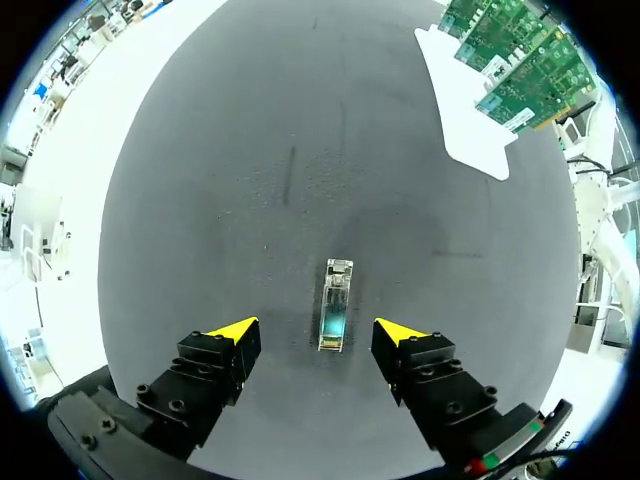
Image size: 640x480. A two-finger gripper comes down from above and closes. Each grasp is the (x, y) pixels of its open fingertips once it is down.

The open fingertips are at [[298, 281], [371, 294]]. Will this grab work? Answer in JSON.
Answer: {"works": true}

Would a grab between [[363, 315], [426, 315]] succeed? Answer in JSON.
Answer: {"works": false, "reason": "misses"}

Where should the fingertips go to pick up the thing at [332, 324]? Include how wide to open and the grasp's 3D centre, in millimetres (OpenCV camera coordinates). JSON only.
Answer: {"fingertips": [[291, 298], [373, 321]], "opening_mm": 53, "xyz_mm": [7, 41, 122]}

